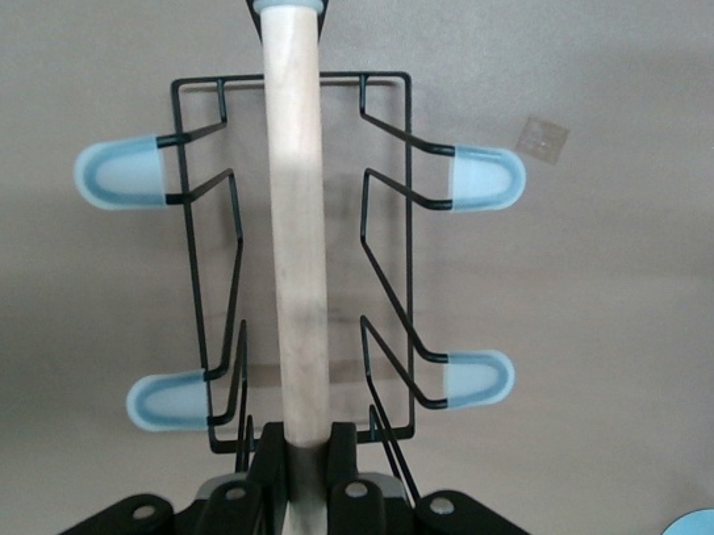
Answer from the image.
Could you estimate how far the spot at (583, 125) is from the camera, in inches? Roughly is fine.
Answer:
13 in.
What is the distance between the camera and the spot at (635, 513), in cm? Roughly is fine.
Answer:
41 cm.
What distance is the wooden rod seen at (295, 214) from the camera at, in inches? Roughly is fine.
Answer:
5 in.
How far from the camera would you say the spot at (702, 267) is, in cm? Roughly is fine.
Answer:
36 cm.
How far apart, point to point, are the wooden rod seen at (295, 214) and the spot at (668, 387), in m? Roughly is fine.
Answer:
0.37 m.
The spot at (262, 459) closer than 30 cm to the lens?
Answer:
Yes.
